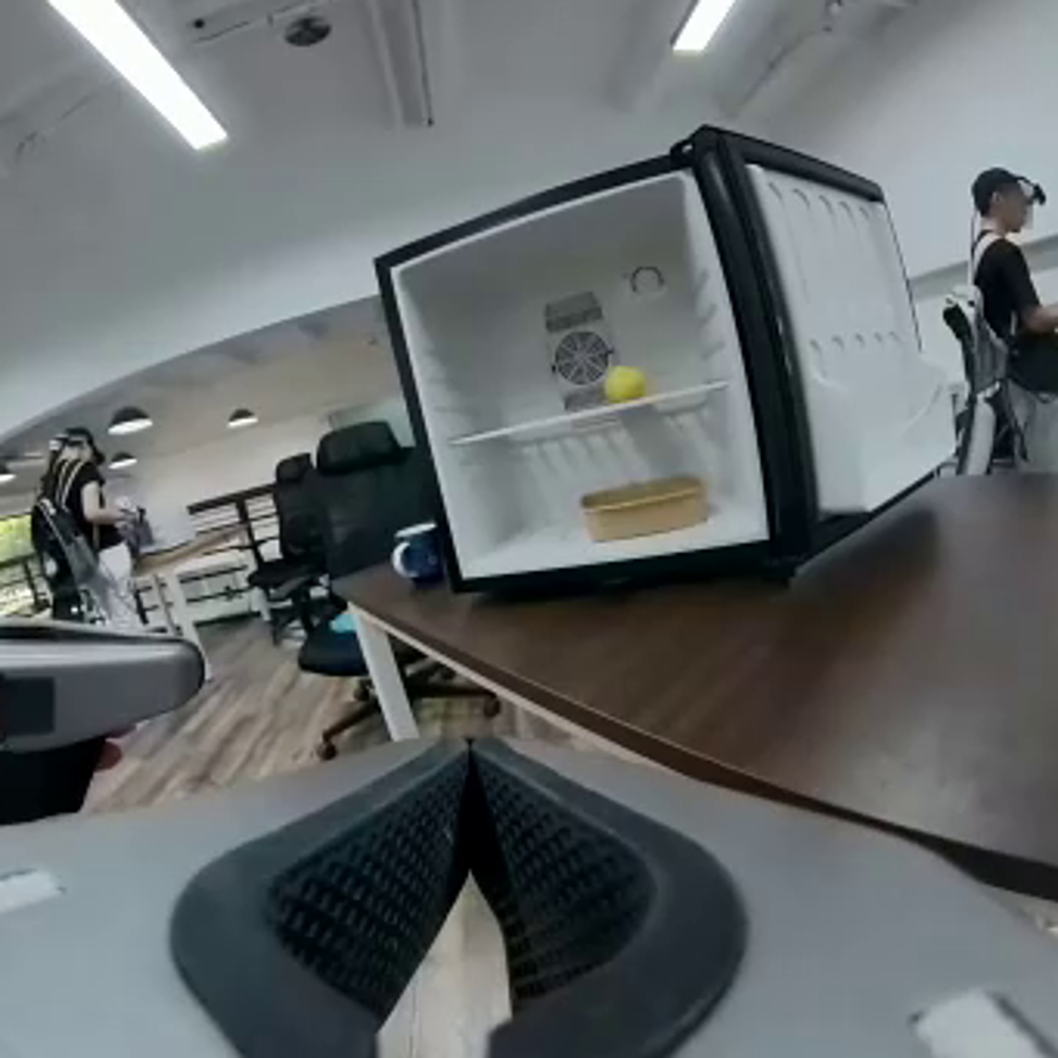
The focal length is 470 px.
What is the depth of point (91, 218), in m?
2.574
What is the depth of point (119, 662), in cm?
13.6
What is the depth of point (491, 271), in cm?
65.0
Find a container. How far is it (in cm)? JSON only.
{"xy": [640, 510], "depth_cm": 57.9}
